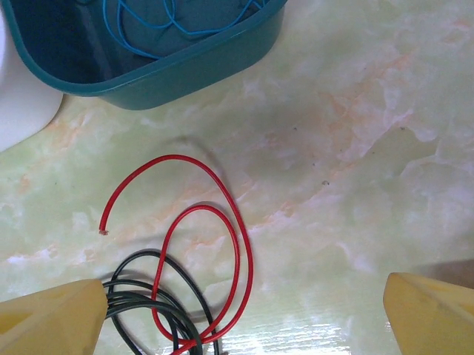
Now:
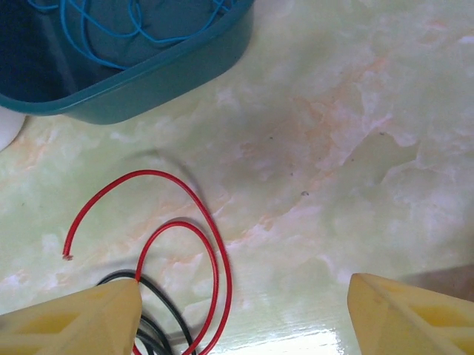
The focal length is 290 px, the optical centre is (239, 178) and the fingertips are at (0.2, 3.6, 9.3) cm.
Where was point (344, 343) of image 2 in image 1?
[357, 327]
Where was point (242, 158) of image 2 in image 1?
[266, 147]
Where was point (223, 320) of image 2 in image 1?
[245, 299]
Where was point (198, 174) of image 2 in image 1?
[223, 160]
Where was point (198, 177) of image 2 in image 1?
[223, 164]
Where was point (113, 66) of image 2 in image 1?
[147, 56]
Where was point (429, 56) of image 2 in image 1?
[453, 55]
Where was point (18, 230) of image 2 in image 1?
[51, 207]
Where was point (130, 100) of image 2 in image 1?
[163, 87]
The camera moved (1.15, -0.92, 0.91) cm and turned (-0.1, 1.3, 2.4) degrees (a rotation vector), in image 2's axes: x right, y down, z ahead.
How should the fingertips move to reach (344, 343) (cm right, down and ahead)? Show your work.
Same point in image 1: (357, 327)
Lens distortion: small
Without the rotation = (357, 327) rotated by (0.1, -1.3, -2.4) degrees = (355, 320)
Disparity in y = 320 - 343 = -23 px
Pixels from centre = 320 - 178 = 142 px
Depth = (focal length * move down - pixels from centre * move ahead) / disparity = (290 * (-0.92) - 142 * 0.91) / (-23) = (-266.8 - 129.22) / (-23) = -396.02 / (-23) = 17.2 cm
Right of the camera: about 6.3 cm
Down from the camera: about 10.0 cm
From the fingertips = (right, down, depth) - fingertips = (6.3, 10.0, 17.2) - (0.2, 3.6, 9.3) = (6.1, 6.4, 7.9) cm
Is that point where the fingertips would close? no
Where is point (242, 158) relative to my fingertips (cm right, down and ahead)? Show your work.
Same point in image 1: (266, 147)
Lens distortion: small
Without the rotation = (266, 147) rotated by (0.1, -1.3, -2.4) degrees = (258, 146)
Disparity in x = 258 - 242 = 16 px
Pixels from centre = 258 - 239 = 19 px
Depth = (focal length * move right - pixels from centre * move ahead) / disparity = (290 * 1.15 - 19 * 0.91) / 16 = (333.5 - 17.29) / 16 = 316.21 / 16 = 19.8 cm
Right of the camera = (x - centre x) * depth / focal length = (242 - 239) * 19.8 / 290 = 0.2 cm
Down from the camera = (y - centre y) * depth / focal length = (158 - 178) * 19.8 / 290 = -1.4 cm
From the fingertips = (right, down, depth) - fingertips = (0.2, -1.4, 19.8) - (0.2, 3.6, 9.3) = (0.0, -5.0, 10.5) cm
Is that point where the fingertips would close? no
